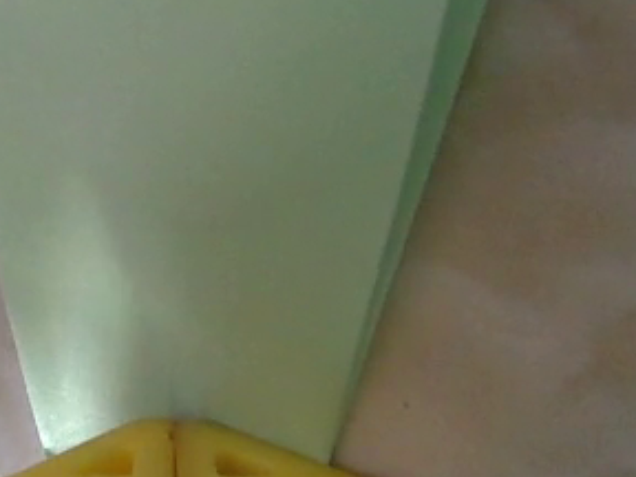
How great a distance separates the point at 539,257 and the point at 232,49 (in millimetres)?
27

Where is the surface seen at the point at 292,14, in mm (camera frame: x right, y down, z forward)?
(-2, -16, 63)

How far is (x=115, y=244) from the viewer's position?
0.085 metres

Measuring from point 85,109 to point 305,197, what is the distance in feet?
0.083

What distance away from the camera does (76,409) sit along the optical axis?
102mm

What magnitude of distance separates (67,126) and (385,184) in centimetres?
3.5

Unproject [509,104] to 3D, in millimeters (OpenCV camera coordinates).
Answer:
(12, -9, 60)

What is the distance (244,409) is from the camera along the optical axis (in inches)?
3.33

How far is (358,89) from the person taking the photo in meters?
0.063

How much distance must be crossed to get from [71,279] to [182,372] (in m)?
0.016

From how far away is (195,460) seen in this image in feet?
0.269

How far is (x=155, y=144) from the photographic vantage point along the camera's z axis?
0.076 metres

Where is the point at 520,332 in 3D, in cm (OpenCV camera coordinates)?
(1.4, 0.6, 6.6)

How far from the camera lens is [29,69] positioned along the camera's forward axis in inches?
3.29

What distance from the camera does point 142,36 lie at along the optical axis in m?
0.072

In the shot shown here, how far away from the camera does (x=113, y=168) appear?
0.266ft

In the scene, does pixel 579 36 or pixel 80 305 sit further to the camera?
pixel 80 305

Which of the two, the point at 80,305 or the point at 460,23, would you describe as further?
the point at 80,305
